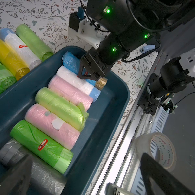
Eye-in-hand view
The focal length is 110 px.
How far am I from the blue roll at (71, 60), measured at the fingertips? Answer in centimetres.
29.5 centimetres.

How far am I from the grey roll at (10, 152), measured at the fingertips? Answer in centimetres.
20.1 centimetres.

